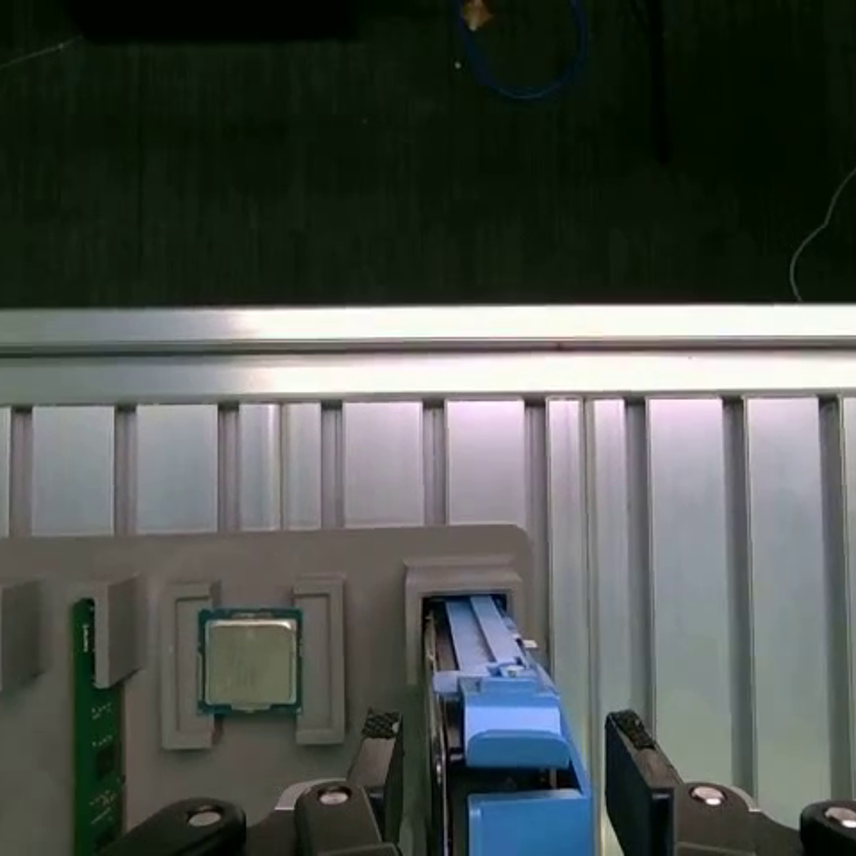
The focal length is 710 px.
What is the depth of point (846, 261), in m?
1.125
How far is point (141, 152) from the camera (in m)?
1.097
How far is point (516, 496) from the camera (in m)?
0.273
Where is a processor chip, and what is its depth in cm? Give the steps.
Pixel: (248, 646)
Edge pixels: (250, 610), (250, 712)
Apparent size = 712 - 610 = 102 px
Actual size ≈ 3.5 cm
Distance = focal length · actual size / apparent size = 710 · 3.5 / 102 = 24.4 cm
